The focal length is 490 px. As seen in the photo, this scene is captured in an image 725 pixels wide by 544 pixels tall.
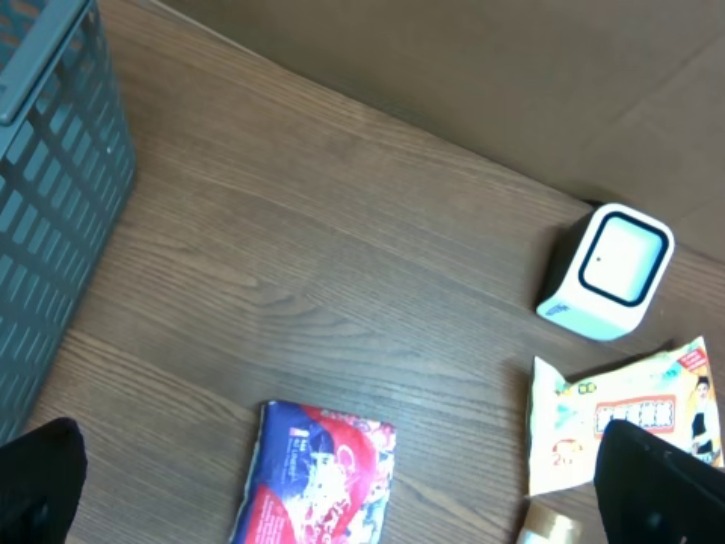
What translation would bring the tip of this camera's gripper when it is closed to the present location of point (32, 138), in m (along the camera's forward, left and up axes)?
(0.191, 0.195, 0.116)

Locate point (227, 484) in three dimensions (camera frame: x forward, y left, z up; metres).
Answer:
(0.457, 0.129, -0.202)

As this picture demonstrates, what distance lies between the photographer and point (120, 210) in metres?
0.489

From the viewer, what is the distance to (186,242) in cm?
51.5

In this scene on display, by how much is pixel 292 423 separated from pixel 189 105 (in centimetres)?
38.0

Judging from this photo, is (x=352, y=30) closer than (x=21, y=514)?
No

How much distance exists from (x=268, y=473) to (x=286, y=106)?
1.333ft

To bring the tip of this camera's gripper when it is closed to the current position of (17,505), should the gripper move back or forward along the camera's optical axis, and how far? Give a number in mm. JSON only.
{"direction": "back", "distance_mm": 27}

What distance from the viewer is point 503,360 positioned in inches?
21.31

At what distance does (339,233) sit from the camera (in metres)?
0.548

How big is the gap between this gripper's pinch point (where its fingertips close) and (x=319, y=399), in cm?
41.2

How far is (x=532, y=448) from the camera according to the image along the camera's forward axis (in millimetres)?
507

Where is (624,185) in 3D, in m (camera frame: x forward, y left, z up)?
(0.568, -0.294, 0.098)

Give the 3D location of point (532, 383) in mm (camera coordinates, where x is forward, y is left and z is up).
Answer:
(535, -180, -119)

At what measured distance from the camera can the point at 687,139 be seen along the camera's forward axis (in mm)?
480

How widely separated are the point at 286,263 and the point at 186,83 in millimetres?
251

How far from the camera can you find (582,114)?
1.640ft

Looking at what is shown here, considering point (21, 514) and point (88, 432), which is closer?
point (21, 514)

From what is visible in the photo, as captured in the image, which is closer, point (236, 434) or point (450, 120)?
point (236, 434)

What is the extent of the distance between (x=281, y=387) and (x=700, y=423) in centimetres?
44.5

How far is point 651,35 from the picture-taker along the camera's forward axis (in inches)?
15.81

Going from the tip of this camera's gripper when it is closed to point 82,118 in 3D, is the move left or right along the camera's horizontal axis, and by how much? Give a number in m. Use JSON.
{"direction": "left", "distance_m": 0.196}

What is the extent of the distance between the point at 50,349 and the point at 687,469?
486 millimetres

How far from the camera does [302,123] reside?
22.80 inches

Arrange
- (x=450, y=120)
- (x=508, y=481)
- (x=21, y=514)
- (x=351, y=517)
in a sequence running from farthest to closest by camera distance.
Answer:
(x=450, y=120) > (x=508, y=481) > (x=351, y=517) > (x=21, y=514)

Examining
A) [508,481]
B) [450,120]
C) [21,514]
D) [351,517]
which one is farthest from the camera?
[450,120]

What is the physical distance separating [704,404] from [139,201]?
64.7 centimetres
